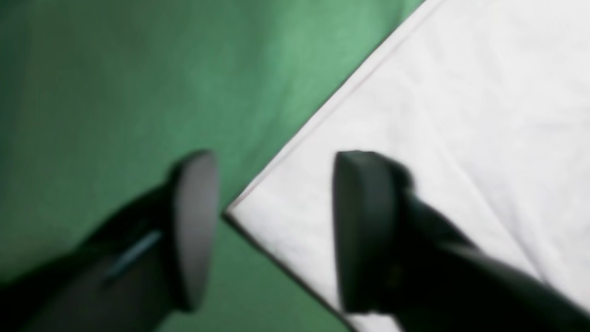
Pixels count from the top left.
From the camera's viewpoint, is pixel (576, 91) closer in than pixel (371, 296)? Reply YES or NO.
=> NO
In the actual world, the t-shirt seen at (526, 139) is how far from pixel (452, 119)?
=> Just about 7.3 cm.
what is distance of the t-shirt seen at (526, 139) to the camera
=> 28.9 cm or so.
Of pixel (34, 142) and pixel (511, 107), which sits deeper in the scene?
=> Pixel (511, 107) is further away.
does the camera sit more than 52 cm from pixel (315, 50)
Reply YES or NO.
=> NO
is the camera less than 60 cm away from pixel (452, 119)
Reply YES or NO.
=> YES
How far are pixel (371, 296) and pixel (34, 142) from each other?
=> They're about 14.7 cm apart.
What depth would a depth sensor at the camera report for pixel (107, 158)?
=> It's 16.6 cm away.
